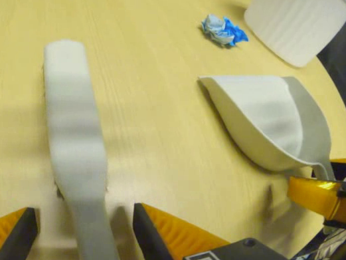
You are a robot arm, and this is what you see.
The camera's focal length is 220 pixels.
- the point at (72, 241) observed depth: 140 millimeters.
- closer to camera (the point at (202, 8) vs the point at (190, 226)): The point at (190, 226).
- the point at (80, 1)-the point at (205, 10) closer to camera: The point at (80, 1).
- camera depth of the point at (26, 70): 185 millimeters.
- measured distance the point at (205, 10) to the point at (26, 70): 389 millimeters.
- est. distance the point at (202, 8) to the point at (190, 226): 453 millimeters.
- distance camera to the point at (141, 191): 184 millimeters.
